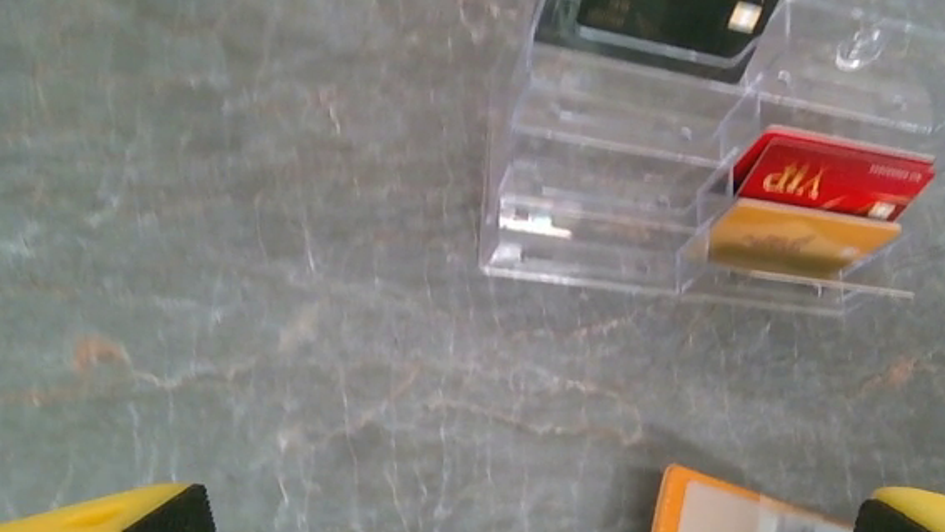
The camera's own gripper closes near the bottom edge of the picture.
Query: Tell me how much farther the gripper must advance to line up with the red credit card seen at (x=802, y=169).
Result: Approx. 0.21 m.
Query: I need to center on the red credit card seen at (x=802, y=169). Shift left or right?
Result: The answer is right.
